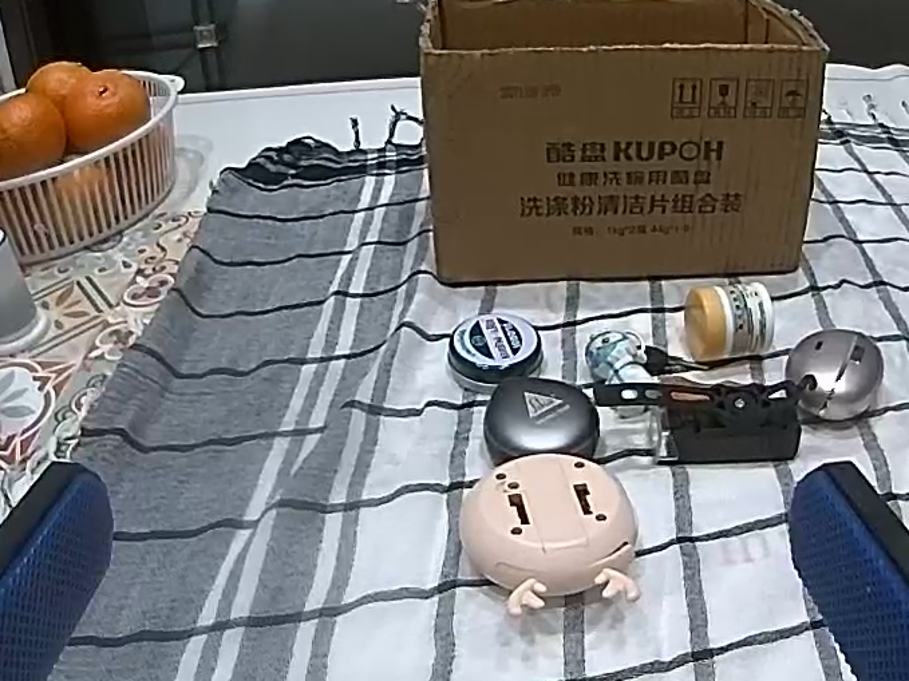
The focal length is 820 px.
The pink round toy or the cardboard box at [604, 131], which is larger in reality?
The cardboard box
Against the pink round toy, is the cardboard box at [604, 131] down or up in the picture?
Up
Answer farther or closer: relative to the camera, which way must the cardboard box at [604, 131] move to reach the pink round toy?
Closer
